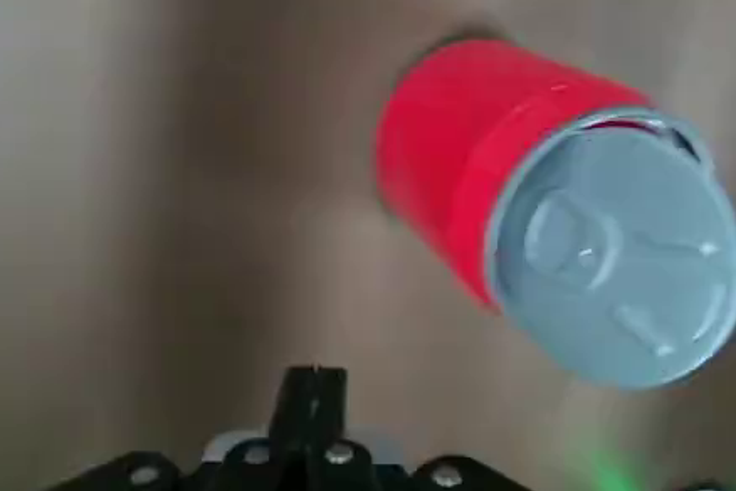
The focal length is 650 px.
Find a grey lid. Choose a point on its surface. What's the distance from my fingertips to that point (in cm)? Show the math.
Where the fingertips would meet: at (317, 402), depth ~ 15.6 cm
Grey lid: at (615, 253), depth ~ 40.5 cm
Forward = object depth - fingertip depth = 40.5 - 15.6 = 24.9 cm
Right of the fingertips ~ 17.2 cm
Down from the fingertips ~ -1.2 cm
Distance = sqrt(forward**2 + right**2 + down**2) = sqrt(24.9**2 + 17.2**2 + (-1.2)**2) = 30.3 cm
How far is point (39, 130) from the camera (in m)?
0.490
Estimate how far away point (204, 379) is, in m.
0.607
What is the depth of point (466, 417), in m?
0.715
